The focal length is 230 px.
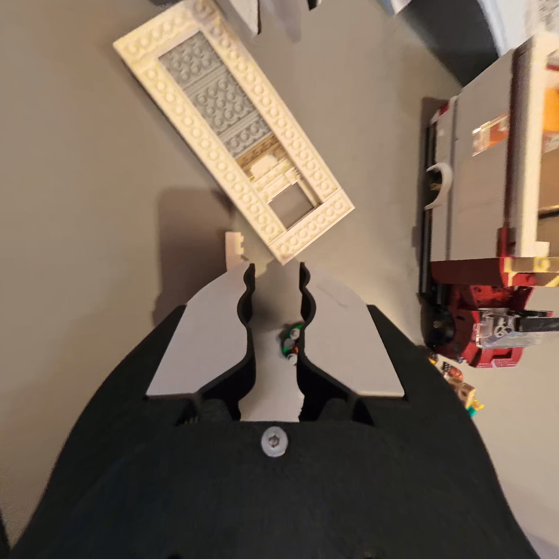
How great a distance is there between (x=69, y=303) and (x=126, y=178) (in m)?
0.087

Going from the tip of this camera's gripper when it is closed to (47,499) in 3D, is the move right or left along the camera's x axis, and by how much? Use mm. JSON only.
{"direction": "left", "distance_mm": 44}

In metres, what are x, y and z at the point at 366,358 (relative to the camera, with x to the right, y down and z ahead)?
(0.027, 0.024, 0.072)

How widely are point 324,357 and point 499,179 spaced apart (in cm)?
14.7

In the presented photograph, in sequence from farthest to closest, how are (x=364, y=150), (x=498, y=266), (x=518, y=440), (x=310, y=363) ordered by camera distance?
(x=518, y=440) > (x=364, y=150) > (x=498, y=266) > (x=310, y=363)

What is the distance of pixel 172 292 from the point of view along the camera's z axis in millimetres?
159

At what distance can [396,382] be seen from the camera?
0.216 ft

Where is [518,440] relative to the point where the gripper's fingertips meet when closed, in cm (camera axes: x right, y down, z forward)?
(21.4, 15.2, 6.4)

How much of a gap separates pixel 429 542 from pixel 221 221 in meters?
0.162

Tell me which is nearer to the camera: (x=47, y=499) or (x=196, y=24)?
(x=47, y=499)

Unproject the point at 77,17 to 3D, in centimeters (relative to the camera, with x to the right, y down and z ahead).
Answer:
(-12.3, -16.0, 14.3)

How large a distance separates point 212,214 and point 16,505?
0.222 meters

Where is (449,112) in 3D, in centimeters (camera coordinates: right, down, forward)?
(11.8, -11.6, 16.3)

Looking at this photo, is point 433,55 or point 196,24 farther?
point 433,55

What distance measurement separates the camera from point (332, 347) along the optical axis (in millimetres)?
76

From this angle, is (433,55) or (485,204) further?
(433,55)

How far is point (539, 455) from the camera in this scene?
0.213m

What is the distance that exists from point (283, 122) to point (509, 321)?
19.3 centimetres

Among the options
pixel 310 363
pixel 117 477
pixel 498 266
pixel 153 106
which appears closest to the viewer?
pixel 117 477

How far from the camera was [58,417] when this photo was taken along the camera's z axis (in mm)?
150

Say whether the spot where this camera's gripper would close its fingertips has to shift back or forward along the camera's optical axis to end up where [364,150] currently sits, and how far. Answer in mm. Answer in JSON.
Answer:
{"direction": "forward", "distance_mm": 32}

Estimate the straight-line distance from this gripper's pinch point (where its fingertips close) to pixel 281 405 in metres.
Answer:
0.106

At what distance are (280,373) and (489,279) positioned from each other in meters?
0.146

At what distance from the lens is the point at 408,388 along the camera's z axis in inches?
2.53

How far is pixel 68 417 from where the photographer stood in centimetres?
15.1

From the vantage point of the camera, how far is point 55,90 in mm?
143

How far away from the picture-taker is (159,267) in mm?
157
